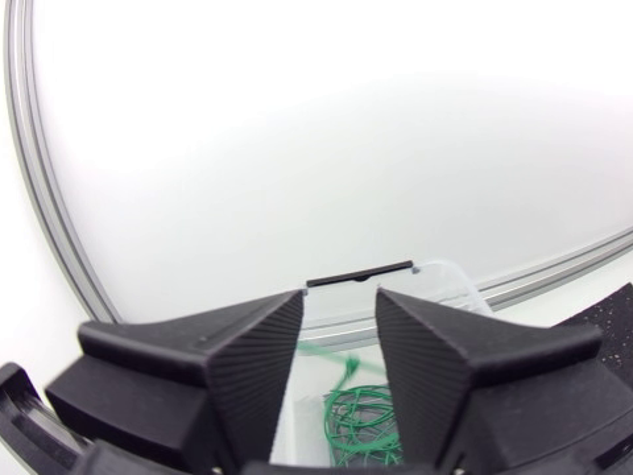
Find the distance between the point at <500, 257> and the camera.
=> Its depth is about 0.431 meters.
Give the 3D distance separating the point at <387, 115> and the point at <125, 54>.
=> They're about 0.336 meters apart.
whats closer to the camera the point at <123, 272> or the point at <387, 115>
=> The point at <387, 115> is nearer.
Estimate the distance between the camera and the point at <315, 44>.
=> 0.277 meters or so.
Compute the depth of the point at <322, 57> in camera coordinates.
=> Looks like 0.285 meters.
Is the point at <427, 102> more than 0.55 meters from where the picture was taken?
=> No.
